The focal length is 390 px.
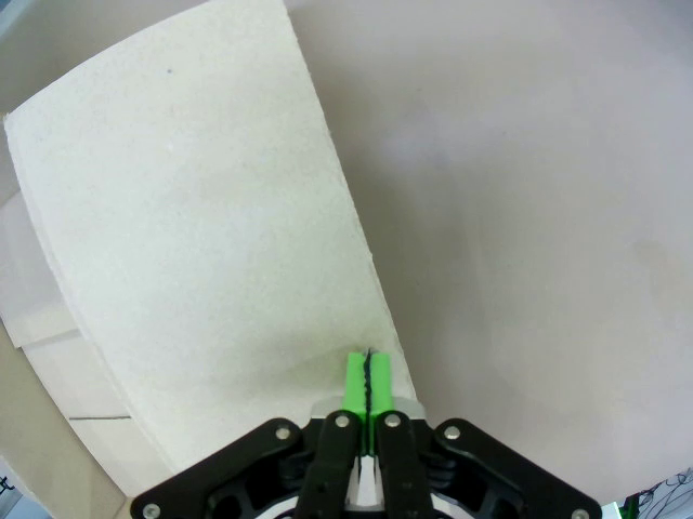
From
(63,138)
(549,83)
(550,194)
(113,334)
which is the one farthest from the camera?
(550,194)

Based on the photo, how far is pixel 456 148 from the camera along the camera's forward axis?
0.190 m

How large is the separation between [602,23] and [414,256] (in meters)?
0.180

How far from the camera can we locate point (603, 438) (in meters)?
0.246

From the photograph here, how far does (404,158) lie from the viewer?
0.640 feet

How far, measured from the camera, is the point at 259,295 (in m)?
0.139

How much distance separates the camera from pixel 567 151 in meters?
0.182

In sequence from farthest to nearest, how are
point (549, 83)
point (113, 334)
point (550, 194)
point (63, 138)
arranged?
point (550, 194), point (549, 83), point (113, 334), point (63, 138)

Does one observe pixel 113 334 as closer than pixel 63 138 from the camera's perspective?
No

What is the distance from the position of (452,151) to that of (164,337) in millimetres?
163

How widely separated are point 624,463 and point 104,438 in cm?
50.1

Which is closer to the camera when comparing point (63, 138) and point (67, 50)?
point (63, 138)

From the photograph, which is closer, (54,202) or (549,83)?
(54,202)

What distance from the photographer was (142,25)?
17.9 centimetres

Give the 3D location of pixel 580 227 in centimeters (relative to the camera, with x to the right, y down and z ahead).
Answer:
(13.5, -2.3, 19.5)

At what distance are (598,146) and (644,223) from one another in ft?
0.195

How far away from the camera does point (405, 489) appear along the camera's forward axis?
78mm

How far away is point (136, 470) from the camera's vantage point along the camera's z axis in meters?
0.322

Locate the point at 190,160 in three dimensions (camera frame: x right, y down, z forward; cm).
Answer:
(-5.4, -3.7, 12.3)

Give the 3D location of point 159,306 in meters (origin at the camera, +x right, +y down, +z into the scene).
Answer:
(-0.073, 0.015, 0.137)

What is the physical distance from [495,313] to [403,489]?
162 millimetres

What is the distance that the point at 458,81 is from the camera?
17.7 centimetres

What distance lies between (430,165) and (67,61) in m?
0.254
